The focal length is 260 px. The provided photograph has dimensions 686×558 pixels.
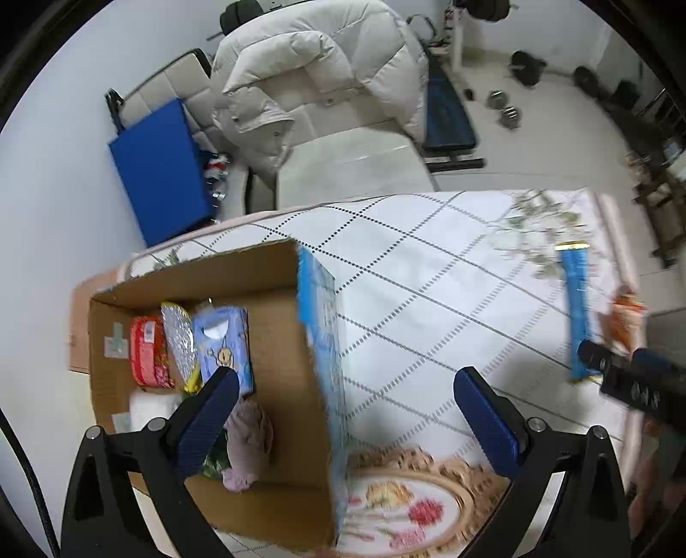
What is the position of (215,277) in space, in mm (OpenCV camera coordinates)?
(-125, -13, 234)

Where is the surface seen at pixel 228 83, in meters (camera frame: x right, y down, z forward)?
(-0.272, -0.484, 0.429)

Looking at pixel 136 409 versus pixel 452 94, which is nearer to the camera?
pixel 136 409

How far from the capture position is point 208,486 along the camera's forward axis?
0.213m

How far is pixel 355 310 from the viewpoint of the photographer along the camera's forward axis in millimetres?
269

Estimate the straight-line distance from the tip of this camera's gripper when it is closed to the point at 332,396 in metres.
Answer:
0.071

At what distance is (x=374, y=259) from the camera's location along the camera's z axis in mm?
277

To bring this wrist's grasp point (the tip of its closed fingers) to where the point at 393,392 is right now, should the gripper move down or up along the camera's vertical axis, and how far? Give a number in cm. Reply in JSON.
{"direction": "down", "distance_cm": 6.7}

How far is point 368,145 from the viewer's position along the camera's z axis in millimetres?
664

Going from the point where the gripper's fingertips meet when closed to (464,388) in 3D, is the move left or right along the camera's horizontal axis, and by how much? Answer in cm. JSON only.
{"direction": "right", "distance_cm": 4.8}

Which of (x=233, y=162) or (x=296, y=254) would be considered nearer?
(x=296, y=254)

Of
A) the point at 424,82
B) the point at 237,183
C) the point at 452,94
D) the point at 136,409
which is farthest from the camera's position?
the point at 452,94

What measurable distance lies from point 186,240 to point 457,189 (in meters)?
1.057

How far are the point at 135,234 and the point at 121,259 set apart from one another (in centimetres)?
10.8

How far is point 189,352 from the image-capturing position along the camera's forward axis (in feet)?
0.848

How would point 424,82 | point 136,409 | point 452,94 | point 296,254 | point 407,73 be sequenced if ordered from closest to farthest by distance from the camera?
1. point 296,254
2. point 136,409
3. point 407,73
4. point 424,82
5. point 452,94

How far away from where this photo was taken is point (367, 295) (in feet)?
0.886

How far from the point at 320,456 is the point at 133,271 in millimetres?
428

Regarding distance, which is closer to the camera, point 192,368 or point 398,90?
point 192,368

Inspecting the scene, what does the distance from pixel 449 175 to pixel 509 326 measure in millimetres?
1016

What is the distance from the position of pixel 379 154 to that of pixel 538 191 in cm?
49.4

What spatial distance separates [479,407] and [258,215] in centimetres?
32.9

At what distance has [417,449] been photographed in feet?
0.746

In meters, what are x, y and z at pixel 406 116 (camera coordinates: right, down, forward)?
(0.167, -0.467, 0.580)

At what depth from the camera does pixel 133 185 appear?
0.600 metres

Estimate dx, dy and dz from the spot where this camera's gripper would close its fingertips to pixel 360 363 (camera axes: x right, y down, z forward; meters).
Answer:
(0.016, 0.039, 0.127)

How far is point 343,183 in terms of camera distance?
654mm
